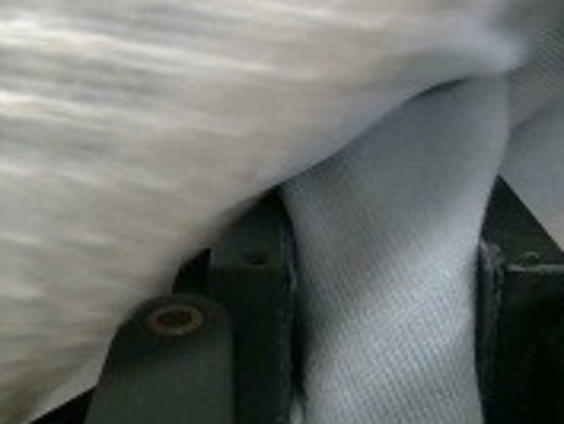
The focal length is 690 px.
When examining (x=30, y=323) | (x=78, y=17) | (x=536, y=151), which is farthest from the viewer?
(x=536, y=151)

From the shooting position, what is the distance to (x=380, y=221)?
82 millimetres

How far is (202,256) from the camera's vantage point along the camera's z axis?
3.35 inches

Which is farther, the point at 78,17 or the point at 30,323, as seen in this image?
the point at 30,323

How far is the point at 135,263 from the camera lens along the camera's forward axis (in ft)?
0.266

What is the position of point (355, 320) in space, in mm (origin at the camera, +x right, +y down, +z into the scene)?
(8, 12, 78)

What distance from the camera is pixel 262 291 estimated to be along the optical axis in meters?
0.076

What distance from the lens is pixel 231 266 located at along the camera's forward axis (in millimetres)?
76

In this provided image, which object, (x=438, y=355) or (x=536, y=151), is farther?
(x=536, y=151)

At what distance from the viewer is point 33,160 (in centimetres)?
7.6

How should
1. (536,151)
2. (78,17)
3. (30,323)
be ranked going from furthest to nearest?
(536,151)
(30,323)
(78,17)

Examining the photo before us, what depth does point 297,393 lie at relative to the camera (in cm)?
8.3

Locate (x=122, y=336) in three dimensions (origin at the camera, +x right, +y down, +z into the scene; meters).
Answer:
(-0.016, 0.013, 0.070)

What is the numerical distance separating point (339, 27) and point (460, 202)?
2.5 cm

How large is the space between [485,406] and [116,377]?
44mm

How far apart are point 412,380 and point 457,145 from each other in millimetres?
30

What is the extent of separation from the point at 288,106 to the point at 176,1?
1.7 centimetres

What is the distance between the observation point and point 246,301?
77 mm

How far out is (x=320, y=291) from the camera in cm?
8.2

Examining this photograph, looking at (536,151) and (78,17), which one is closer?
(78,17)

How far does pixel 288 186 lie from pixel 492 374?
0.033m

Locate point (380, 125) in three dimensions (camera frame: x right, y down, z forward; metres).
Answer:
(0.012, -0.011, 0.087)
